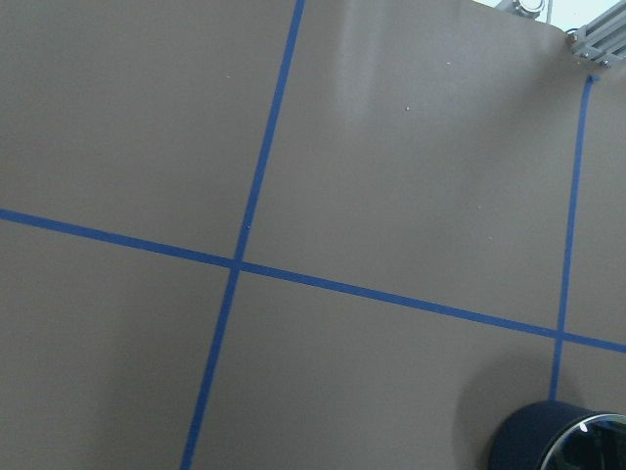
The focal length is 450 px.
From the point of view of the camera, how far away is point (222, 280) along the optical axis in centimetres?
48.1

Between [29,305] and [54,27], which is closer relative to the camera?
[29,305]

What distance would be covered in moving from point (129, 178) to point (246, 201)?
4.85 inches

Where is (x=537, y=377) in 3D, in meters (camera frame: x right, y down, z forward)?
(0.268, 0.168, 0.542)

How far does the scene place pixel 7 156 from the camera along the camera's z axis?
45.3 cm

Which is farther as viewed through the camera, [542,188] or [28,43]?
[542,188]

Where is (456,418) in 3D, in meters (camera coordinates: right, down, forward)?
(0.162, 0.206, 0.515)

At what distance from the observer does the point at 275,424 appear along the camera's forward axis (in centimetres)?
47.3

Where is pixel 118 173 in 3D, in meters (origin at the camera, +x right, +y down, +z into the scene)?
(-0.202, -0.066, 0.472)

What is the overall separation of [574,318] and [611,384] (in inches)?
3.71

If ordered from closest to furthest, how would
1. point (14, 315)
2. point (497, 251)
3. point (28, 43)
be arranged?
point (14, 315) < point (28, 43) < point (497, 251)

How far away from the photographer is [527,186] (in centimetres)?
57.1

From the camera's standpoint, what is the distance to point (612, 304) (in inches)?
22.67

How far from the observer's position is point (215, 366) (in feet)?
1.54

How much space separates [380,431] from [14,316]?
1.283 ft

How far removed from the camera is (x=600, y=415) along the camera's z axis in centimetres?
45.9

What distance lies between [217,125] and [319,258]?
0.605ft

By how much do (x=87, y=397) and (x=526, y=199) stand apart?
1.780 feet

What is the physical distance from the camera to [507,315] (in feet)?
1.78

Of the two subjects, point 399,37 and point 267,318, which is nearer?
point 267,318

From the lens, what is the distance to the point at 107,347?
450mm

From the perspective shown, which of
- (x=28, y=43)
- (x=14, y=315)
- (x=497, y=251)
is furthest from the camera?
(x=497, y=251)

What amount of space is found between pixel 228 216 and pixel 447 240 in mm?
257
